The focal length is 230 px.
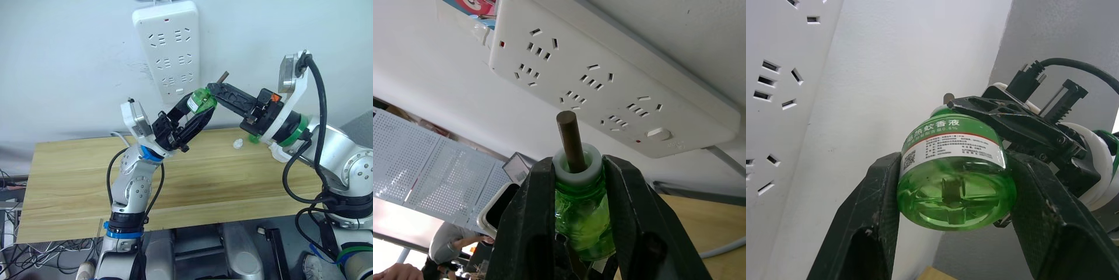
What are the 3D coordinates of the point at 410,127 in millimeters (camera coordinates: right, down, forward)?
(-736, -57, 1117)

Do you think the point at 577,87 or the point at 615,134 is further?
the point at 615,134

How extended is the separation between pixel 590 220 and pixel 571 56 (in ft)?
0.319

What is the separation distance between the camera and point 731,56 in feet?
0.418

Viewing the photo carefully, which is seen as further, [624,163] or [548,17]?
[548,17]

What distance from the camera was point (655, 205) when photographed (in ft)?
0.215

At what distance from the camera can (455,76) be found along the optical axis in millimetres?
370

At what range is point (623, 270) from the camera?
0.234 ft

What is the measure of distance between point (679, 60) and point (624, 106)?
4.5 cm

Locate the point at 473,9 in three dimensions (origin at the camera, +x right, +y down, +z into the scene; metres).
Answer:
(-0.071, -0.106, 0.186)

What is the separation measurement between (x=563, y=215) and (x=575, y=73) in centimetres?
9.7

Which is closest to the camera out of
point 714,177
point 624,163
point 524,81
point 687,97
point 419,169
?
point 624,163

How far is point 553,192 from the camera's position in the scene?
0.074 metres

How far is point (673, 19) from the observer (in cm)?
12.0

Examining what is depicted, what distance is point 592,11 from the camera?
125mm

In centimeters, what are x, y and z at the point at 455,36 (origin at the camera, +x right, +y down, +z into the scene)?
(-11.3, -11.1, 24.6)

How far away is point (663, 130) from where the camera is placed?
0.180m

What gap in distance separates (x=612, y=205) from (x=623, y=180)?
14 millimetres

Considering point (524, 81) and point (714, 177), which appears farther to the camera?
point (714, 177)

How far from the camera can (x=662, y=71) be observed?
13.7 cm

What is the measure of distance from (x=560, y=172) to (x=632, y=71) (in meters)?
0.084

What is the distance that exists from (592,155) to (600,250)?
4.9cm

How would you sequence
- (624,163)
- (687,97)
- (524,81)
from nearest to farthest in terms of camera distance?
(624,163)
(687,97)
(524,81)
